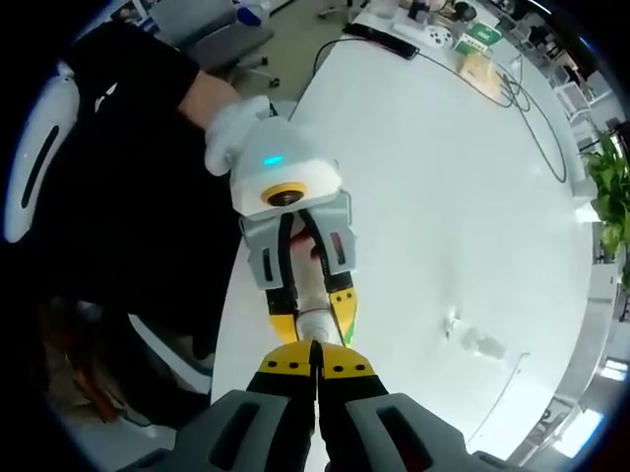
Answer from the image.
| nearer of the surface at (375, 384) and the surface at (228, 291) | surface at (375, 384) |
| sensor-to-surface at (268, 269) distance (inches) | 6.3 |
| depth of the surface at (382, 364) (inches) | 9.0 |
| depth of the surface at (447, 343) (inches) | 9.2 |
| d(the surface at (382, 364), the surface at (415, 163)) (inches) | 10.5 |
| estimated 3D distance, the surface at (447, 343) to the surface at (228, 291) (inches) | 11.7 |
